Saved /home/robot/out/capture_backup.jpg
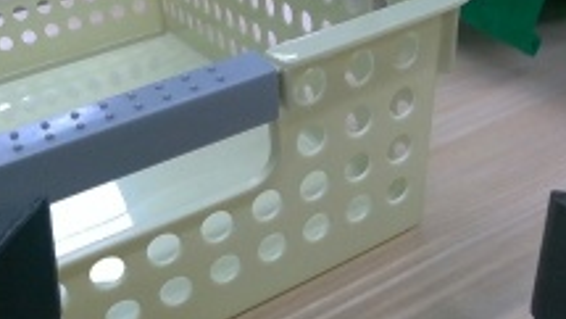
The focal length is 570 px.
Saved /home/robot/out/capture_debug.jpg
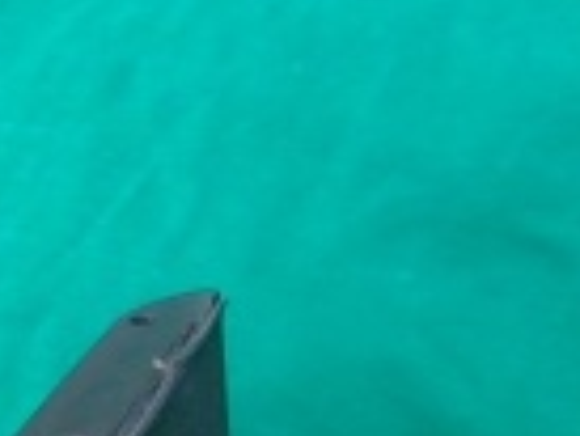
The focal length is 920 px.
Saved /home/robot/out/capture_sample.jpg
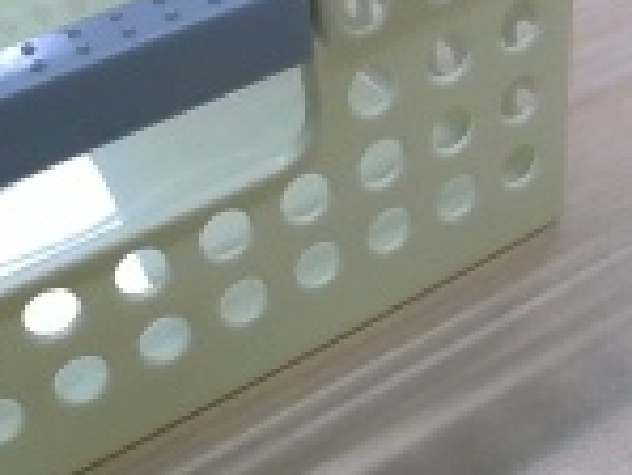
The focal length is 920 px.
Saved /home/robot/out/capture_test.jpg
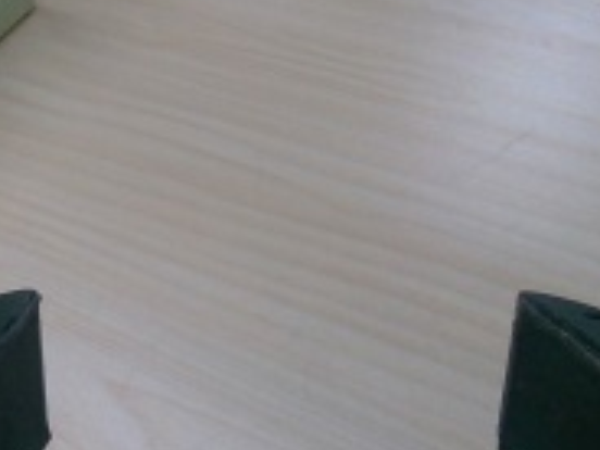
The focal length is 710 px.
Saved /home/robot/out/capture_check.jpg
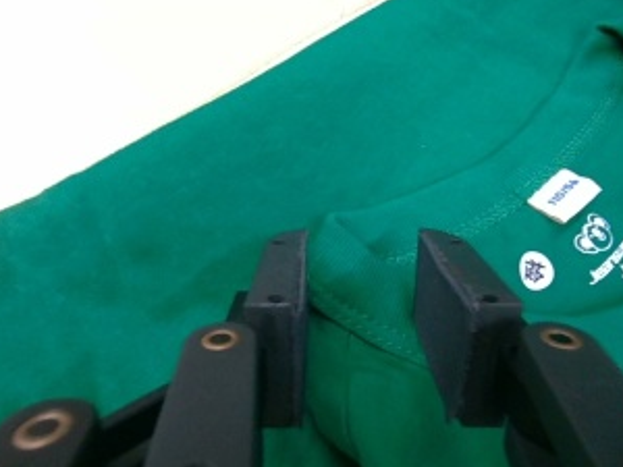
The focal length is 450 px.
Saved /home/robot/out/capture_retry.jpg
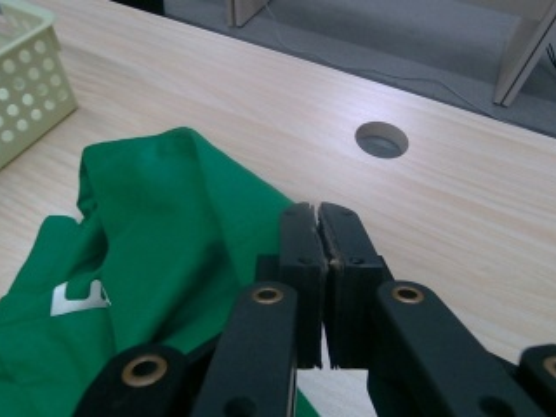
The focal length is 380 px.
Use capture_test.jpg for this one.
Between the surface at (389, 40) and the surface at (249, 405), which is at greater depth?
The surface at (389, 40)
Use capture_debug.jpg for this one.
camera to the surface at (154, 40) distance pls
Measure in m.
0.192 meters
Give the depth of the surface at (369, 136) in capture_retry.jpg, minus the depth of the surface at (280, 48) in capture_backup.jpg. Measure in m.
0.241 meters
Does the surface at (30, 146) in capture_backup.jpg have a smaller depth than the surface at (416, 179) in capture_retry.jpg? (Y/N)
Y
